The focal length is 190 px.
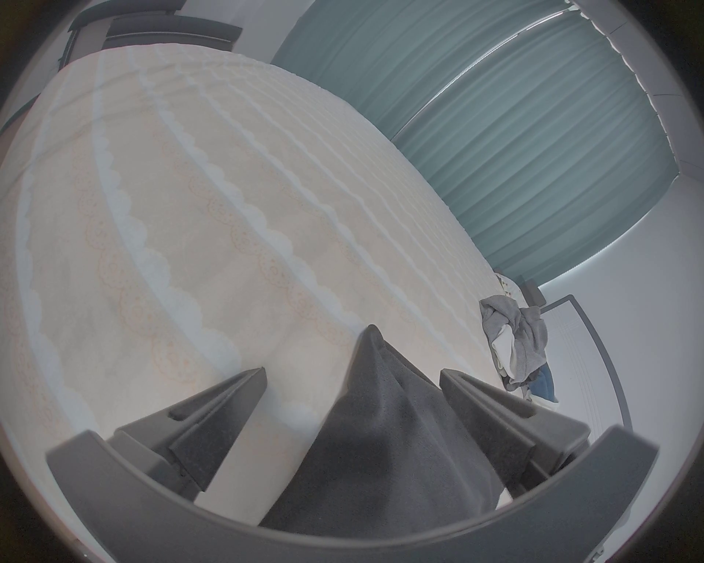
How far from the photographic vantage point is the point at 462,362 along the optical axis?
23.0cm

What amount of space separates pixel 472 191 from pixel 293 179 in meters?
1.486

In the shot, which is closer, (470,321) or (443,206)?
(470,321)

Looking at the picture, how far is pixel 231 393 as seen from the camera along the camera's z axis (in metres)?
0.061

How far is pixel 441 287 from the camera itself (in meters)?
0.294

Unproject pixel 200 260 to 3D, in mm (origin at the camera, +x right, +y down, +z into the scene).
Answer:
(-87, -12, 91)

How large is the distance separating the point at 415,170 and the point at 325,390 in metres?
1.114

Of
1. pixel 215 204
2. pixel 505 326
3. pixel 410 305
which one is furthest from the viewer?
pixel 505 326

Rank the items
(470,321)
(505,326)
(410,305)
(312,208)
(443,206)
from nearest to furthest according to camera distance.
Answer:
(312,208) → (410,305) → (470,321) → (505,326) → (443,206)

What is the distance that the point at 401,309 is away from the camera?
0.628 feet

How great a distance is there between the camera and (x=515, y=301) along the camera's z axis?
42.5 centimetres

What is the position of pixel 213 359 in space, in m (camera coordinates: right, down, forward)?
(-0.067, 0.037, 0.075)

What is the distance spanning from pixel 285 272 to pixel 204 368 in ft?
0.249

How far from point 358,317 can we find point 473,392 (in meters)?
0.099

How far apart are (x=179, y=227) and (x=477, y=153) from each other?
1.611m

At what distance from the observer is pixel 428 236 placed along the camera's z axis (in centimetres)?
38.4

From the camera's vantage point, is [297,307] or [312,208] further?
[312,208]

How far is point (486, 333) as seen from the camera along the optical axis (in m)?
0.354

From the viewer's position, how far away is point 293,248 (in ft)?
0.456

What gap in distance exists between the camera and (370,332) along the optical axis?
14.1 centimetres

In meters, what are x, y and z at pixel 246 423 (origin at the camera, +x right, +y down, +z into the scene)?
(-0.050, 0.067, 0.070)

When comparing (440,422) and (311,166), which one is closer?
(440,422)

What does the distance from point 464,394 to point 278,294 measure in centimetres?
11.3
